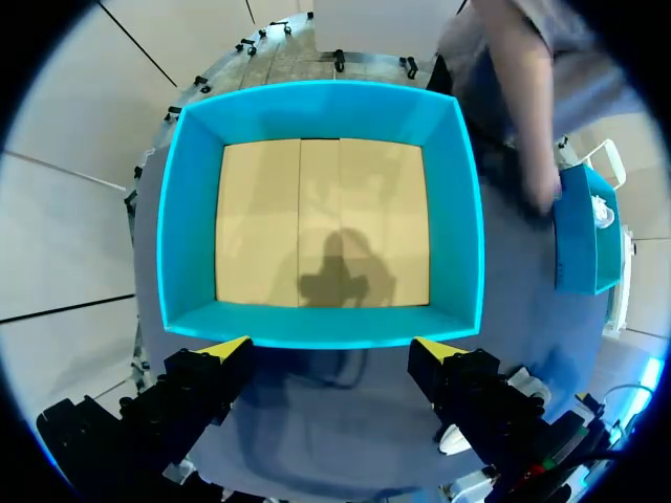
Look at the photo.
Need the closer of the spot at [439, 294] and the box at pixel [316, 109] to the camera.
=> box at pixel [316, 109]
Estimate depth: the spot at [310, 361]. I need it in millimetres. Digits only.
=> 342
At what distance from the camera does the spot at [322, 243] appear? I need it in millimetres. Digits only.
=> 338
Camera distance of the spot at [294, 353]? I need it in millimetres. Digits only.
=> 342
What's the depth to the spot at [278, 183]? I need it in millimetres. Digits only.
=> 336
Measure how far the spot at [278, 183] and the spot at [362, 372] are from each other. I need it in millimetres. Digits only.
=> 345
